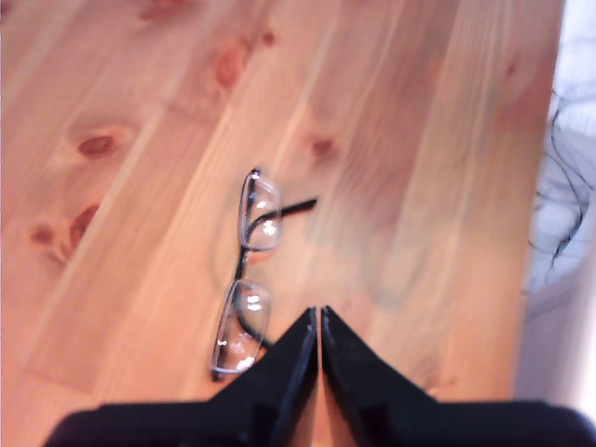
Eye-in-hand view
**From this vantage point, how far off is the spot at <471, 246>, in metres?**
0.277 metres

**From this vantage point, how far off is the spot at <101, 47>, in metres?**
0.316 metres

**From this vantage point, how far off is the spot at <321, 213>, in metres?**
0.280 metres

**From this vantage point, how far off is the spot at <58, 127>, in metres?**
0.291 metres

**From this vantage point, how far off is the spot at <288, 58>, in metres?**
0.321 metres

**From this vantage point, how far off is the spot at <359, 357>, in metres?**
0.097 metres

